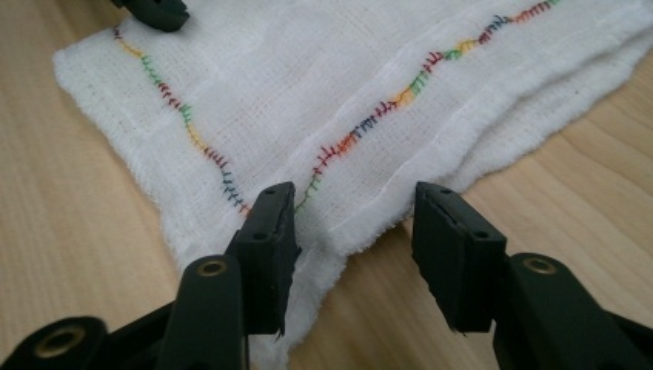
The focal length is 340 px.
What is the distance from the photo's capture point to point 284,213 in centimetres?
8.1

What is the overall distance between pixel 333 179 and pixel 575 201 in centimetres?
8.7

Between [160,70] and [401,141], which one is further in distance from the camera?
[160,70]

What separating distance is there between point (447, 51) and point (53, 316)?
0.514 feet

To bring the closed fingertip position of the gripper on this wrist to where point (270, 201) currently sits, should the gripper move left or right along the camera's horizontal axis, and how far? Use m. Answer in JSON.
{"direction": "left", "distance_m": 0.023}

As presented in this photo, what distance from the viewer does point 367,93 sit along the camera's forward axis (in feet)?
0.37

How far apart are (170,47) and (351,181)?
0.299 ft

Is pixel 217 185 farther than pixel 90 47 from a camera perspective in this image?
No

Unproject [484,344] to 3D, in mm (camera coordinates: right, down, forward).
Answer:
(47, 47, 98)

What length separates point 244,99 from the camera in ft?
0.38

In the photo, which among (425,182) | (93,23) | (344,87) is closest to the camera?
(425,182)

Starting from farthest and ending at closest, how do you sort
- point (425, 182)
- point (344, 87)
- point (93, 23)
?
point (93, 23) → point (344, 87) → point (425, 182)

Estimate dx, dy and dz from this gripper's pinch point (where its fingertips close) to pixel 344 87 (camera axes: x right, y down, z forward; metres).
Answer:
(-0.003, -0.040, 0.002)

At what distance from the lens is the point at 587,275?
10.7cm

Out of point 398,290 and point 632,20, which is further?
point 632,20

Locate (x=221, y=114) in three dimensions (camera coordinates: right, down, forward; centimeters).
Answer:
(-3.5, -2.3, 11.2)

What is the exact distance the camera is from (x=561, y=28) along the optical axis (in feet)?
0.42

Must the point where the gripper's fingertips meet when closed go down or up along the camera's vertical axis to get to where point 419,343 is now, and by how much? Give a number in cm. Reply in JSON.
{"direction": "down", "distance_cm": 4.1}

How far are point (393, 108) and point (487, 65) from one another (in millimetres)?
40

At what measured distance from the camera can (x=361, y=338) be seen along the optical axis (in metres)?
0.10

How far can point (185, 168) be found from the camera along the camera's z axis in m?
0.10

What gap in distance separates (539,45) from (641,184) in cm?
6.1

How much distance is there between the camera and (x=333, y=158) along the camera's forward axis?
101mm

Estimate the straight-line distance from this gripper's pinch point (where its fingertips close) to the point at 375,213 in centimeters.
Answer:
1.8

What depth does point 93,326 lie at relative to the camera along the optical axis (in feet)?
0.17

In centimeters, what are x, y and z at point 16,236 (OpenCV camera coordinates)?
(-10.7, 1.8, 11.5)

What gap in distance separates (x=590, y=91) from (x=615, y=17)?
0.04 metres
